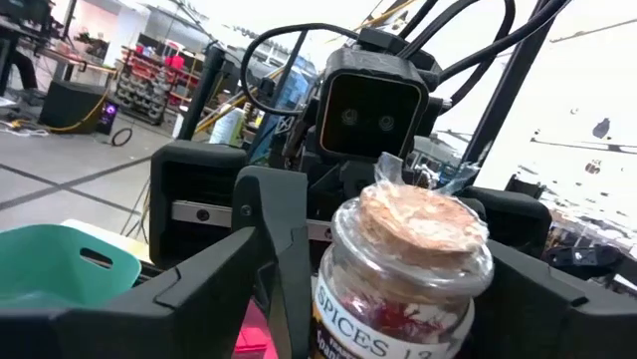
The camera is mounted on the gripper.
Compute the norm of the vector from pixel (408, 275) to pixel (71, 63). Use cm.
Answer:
Roughly 506.4 cm
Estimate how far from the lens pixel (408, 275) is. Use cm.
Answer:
Roughly 6.2 cm
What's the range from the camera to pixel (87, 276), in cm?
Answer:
Roughly 53.1 cm
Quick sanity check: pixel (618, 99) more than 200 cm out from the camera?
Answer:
Yes
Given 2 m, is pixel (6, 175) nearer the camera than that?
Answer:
No
